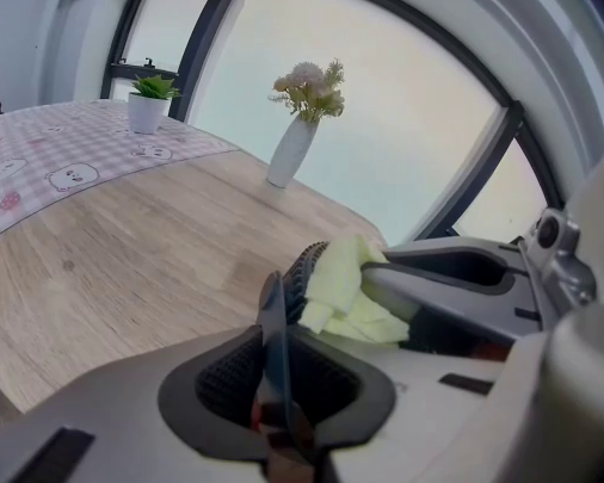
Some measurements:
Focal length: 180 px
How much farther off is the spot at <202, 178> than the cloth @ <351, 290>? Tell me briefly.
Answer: Approximately 21.1 cm.
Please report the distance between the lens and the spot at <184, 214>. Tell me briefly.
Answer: Maybe 21.2 cm.
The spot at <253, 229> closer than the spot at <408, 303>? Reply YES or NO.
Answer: NO
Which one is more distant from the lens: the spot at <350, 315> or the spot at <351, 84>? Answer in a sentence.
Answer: It would be the spot at <351, 84>.
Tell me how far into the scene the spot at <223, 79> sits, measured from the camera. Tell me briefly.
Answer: Around 76.7 cm.
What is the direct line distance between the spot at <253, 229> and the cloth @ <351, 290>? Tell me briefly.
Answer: ~20.9 cm
